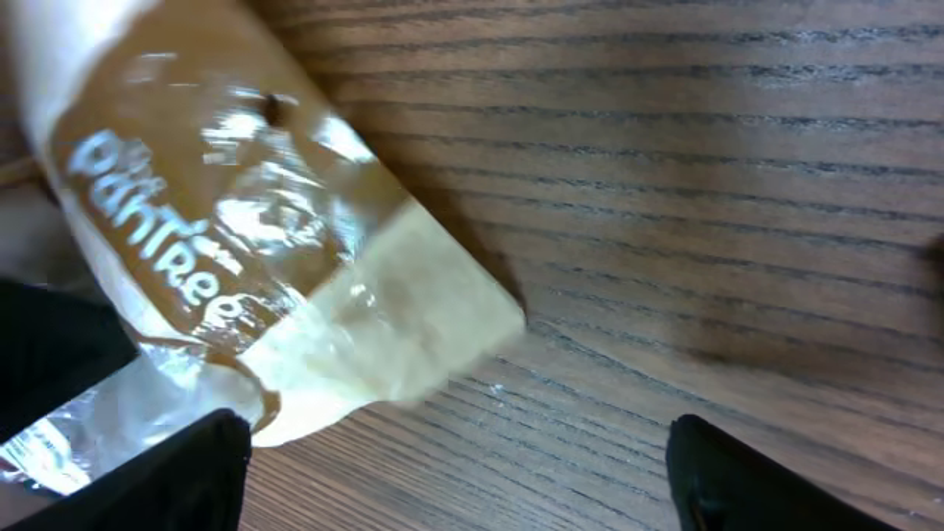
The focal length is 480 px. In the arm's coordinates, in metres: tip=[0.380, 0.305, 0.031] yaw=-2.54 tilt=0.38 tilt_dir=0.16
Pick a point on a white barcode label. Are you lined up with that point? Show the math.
White barcode label: pixel (37, 450)
Where the gripper would land: (514, 360)
Error right in the picture ~ -0.170 m
Error up in the picture ~ -0.053 m
Picture right, in the arm's axes = (cos(yaw), sin(yaw)) = (cos(-2.54), sin(-2.54)) = (-0.824, -0.566)
Picture up, in the arm's axes = (-sin(yaw), cos(yaw)) = (0.566, -0.824)
Move = error right * picture right + error up * picture up = -0.170 * (-0.824, -0.566) + (-0.053) * (0.566, -0.824) = (0.110, 0.140) m
New position = tip + move = (0.380, 0.305) + (0.110, 0.140) = (0.490, 0.445) m
Length of the move = sqrt(0.110**2 + 0.140**2) = 0.178 m
Lined up (within 0.02 m)? 0.178 >= 0.02, so no
